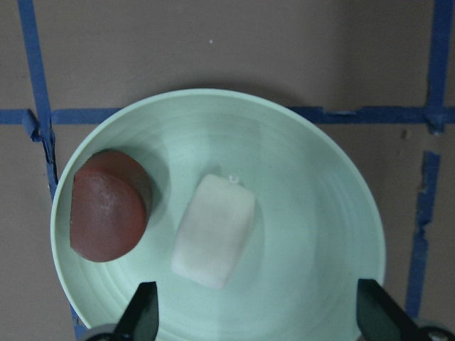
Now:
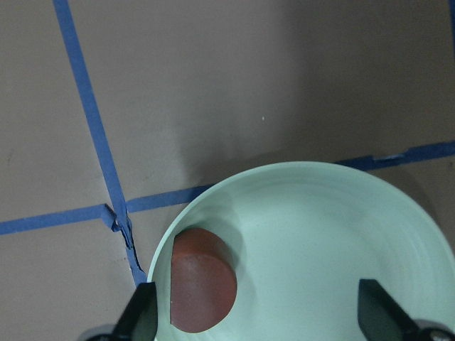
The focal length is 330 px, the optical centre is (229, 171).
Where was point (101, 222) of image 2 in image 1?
[22, 129]
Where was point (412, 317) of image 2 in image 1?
[331, 288]
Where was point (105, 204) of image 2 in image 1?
[29, 110]
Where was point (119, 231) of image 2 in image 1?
[40, 143]
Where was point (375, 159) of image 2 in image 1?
[324, 112]
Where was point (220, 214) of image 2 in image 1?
[146, 142]
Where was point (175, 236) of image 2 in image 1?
[91, 155]
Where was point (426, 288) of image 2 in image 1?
[350, 260]
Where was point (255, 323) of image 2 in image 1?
[170, 266]
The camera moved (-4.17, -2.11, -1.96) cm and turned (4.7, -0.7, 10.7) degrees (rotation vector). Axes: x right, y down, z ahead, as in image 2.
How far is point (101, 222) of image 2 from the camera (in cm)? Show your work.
Same point in image 1: (22, 129)
Lens distortion: small
Corrected for the turn = (22, 129) rotated by (-4.7, 0.7, -10.7) degrees = (26, 195)
Shift in x = 26 − 101 = -75 px
Pixels from centre = 26 − 229 = -203 px
Depth = (focal length × move right − pixels from centre × move ahead) / shift = (330 × (-4.17) − (-203) × (-1.96)) / (-75) = (-1376.1 − 397.88) / (-75) = -1773.98 / (-75) = 23.7 cm
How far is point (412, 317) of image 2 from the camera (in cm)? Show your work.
Same point in image 1: (331, 288)
Lens distortion: small
Corrected for the turn = (331, 288) rotated by (-4.7, 0.7, -10.7) degrees = (362, 297)
Shift in x = 362 − 412 = -50 px
Pixels from centre = 362 − 229 = 133 px
Depth = (focal length × move right − pixels from centre × move ahead) / shift = (330 × (-4.17) − 133 × (-1.96)) / (-50) = (-1376.1 − (-260.68)) / (-50) = -1115.42 / (-50) = 22.3 cm
